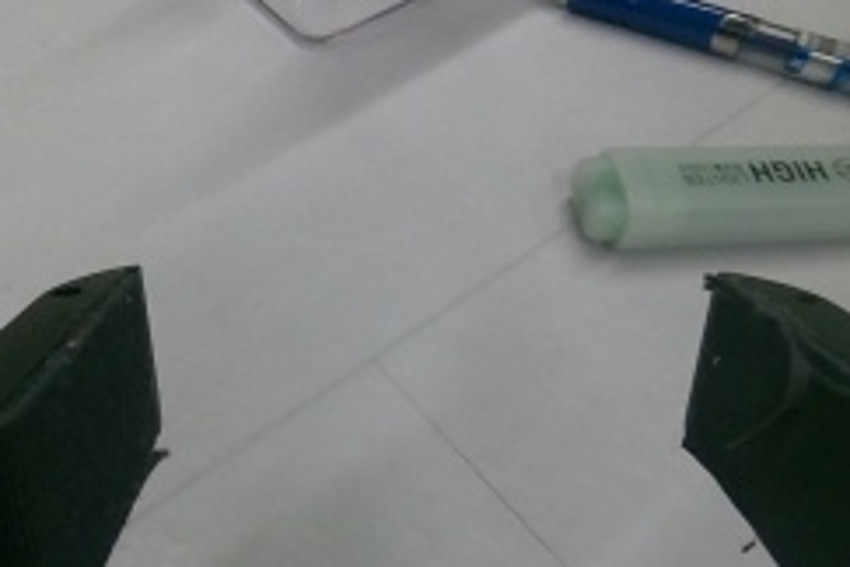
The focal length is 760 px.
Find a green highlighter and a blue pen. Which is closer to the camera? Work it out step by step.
Green highlighter: at (827, 197), depth ≈ 17.5 cm
Blue pen: at (802, 54), depth ≈ 20.9 cm
Comparison: 17.5 < 20.9
Closer to the camera: green highlighter
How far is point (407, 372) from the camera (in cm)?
16.2
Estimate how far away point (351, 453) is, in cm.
15.2
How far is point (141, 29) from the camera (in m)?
0.210
